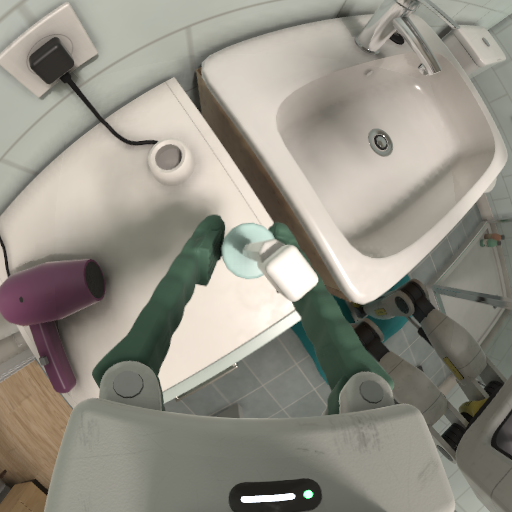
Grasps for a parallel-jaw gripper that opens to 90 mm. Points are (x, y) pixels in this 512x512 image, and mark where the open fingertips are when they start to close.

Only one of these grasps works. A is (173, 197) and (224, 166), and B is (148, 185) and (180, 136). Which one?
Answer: B

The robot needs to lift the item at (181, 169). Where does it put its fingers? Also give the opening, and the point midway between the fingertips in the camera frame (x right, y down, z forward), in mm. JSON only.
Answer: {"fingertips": [[148, 180], [198, 149]], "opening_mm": 76, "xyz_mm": [-106, -117, 304]}

